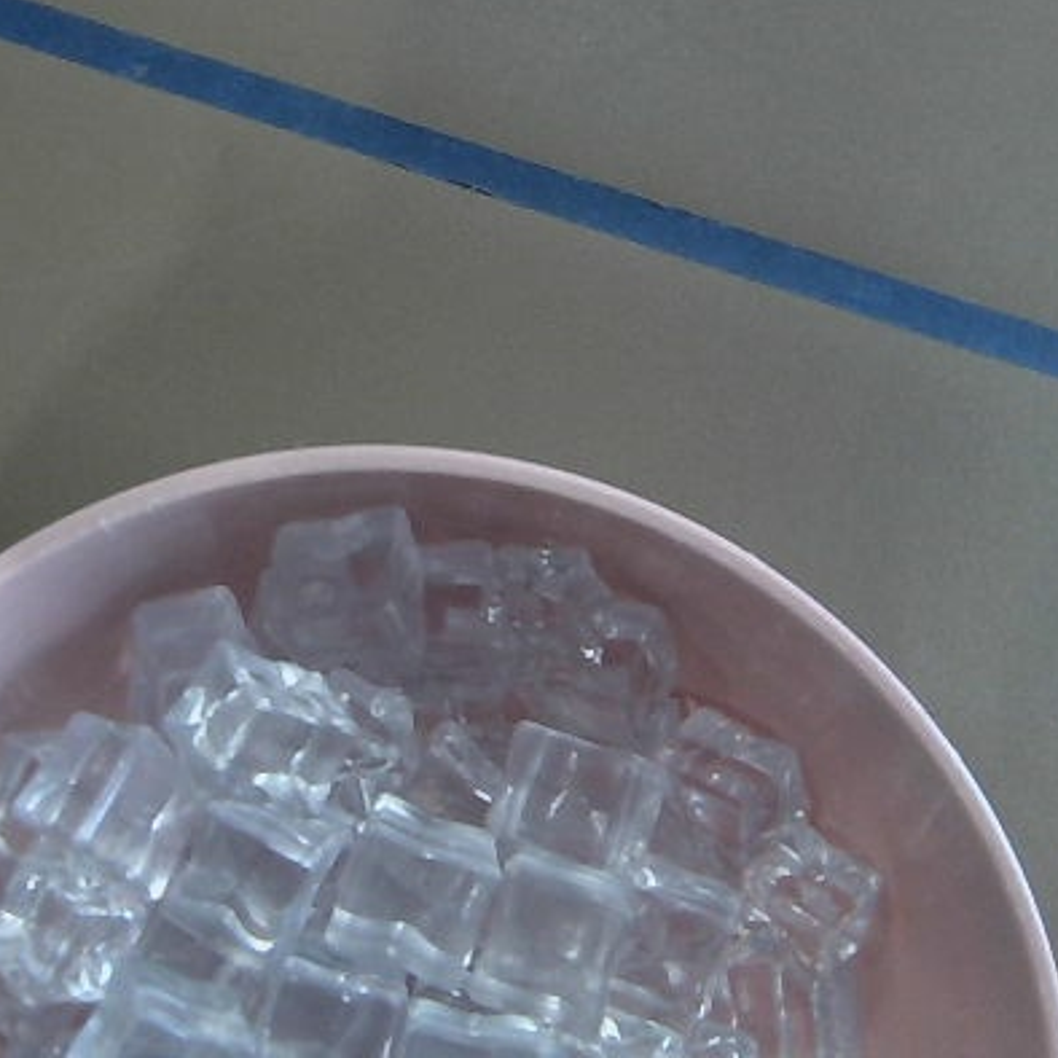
The ice at (414, 884) lies at roughly 22 centimeters from the camera.
